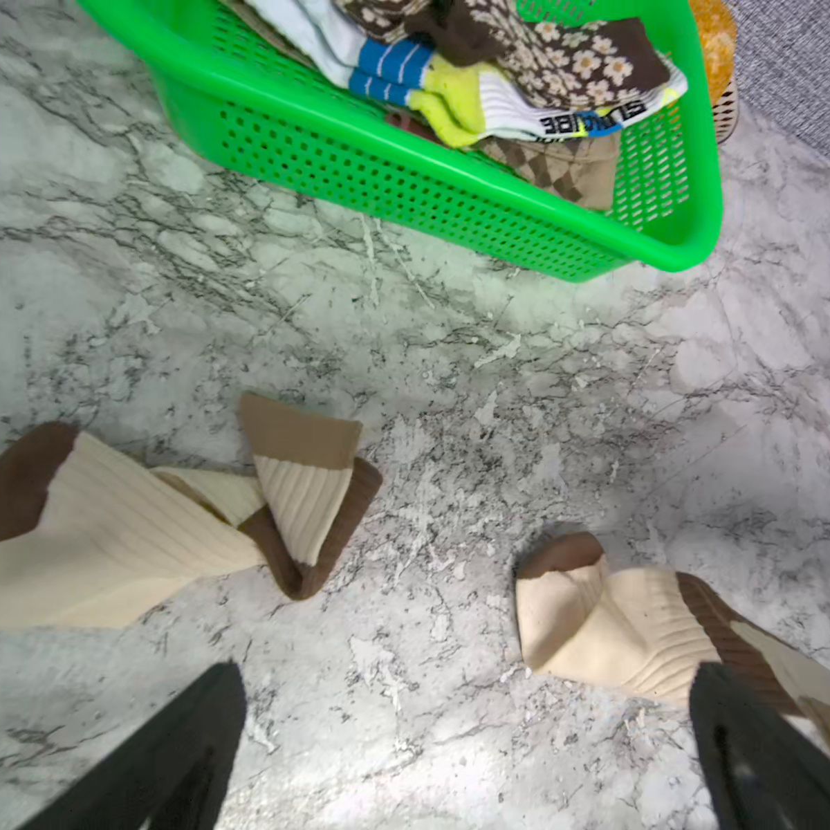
> how far is the green basket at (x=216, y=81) in front of gripper along the direction its pointing
Say it as you would aloud.
fifteen centimetres
> Is the green basket left or right of the robot hand?
left
> In the wrist image, what vertical offset does the green basket have from the end effector's pointing axis? Say it as you would aloud.
twelve centimetres up
